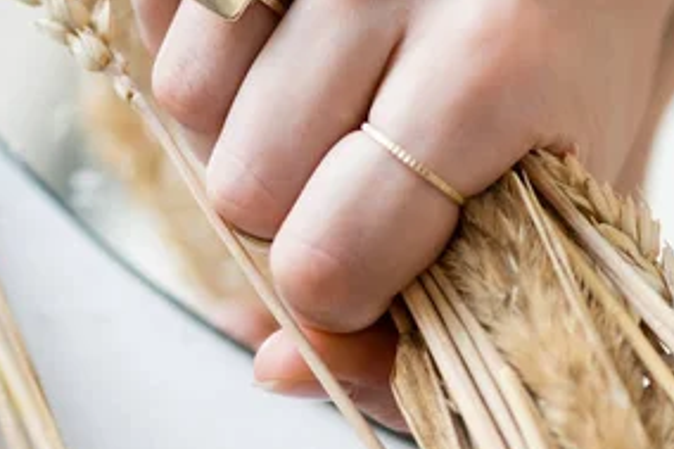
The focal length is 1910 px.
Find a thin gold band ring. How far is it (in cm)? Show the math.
Position in the image: (414, 165)
Opposite edges: (364, 124), (463, 203)
Apparent size = √((463 − 364)² + (203 − 124)²) = 127 px
Real size ≈ 1.8 cm
Distance from the camera = focal length × real size / apparent size = 1910 × 1.8 / 127 = 27.1 cm
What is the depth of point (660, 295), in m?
0.25
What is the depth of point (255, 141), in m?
0.28
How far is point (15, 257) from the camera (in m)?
0.35
